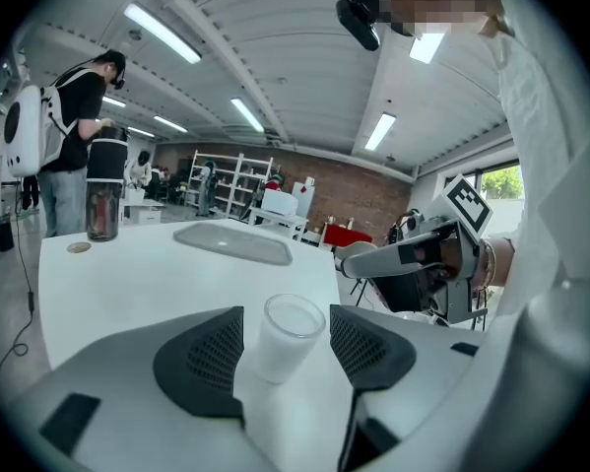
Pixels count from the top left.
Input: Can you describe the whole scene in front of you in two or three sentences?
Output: My gripper's jaws are on either side of a cup at a white table, which also holds a shallow tray and a tall dark container. A person with a white backpack stands by the table on the left, and part of a robotic device with a black-and-white square marker is on the right. Behind them is a large room with shelves, a brick wall and strip lights on the ceiling.
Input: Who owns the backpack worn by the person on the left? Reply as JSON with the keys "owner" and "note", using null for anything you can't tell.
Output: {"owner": null, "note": "The photo shows someone wearing the backpack, but it can't show who owns it."}
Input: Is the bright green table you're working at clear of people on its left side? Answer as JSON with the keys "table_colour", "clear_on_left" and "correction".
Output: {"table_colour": "white", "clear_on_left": false, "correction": "The table is white, not bright green, and a person is standing by its left side."}
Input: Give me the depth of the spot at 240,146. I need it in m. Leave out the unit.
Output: 4.40
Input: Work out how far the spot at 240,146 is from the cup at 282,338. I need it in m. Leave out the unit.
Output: 5.61
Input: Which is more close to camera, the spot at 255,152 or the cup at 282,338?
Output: cup at 282,338
